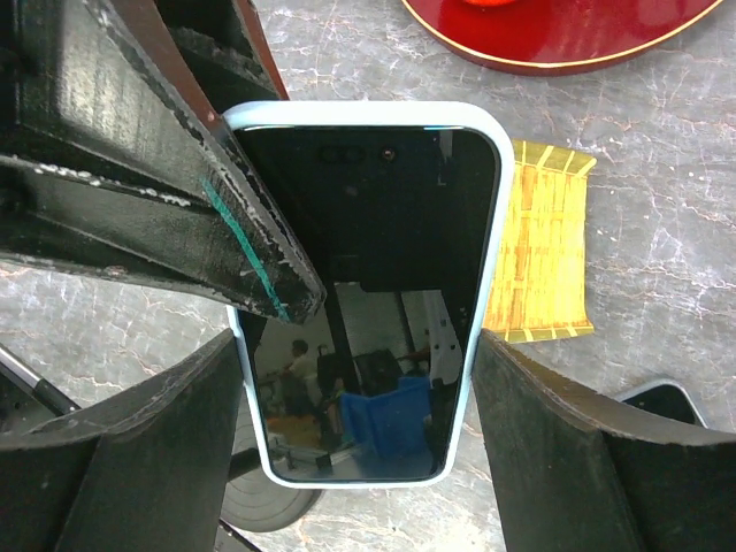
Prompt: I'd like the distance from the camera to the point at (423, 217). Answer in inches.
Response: 4.4 inches.

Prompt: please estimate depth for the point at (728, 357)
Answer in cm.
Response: 30.3 centimeters.

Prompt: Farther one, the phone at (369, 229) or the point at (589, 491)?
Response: The phone at (369, 229).

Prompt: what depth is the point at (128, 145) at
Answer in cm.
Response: 9.3 centimeters.

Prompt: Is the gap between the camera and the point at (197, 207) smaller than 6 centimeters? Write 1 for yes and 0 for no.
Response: 0

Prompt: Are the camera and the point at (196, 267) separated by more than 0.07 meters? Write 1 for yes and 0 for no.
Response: 1

